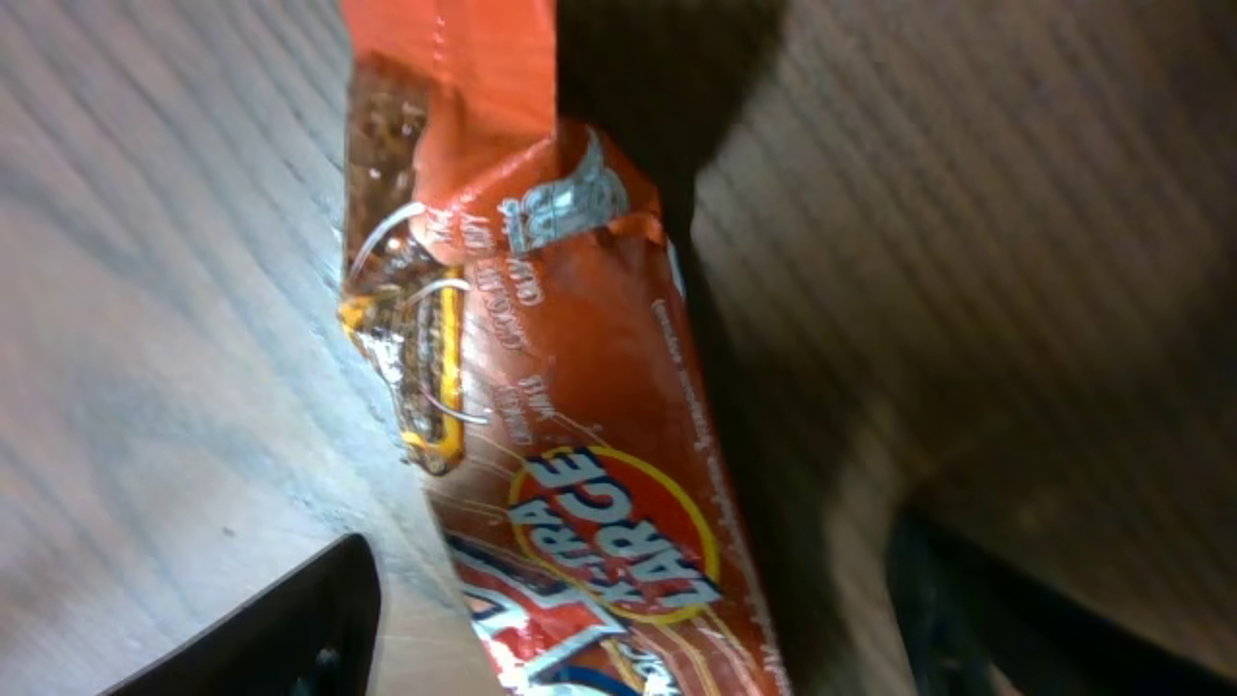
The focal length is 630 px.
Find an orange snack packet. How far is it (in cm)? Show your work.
Location: (513, 316)
Edges: (392, 393), (685, 315)
Apparent span = √((685 − 392)² + (393 − 315)²) = 303 px
Physical span ≈ 3.9 cm
Depth = focal length × physical span / apparent span = 630 × 3.9 / 303 = 8.1 cm
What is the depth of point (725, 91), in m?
0.08
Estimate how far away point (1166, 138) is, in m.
0.07
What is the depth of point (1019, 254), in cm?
8.0
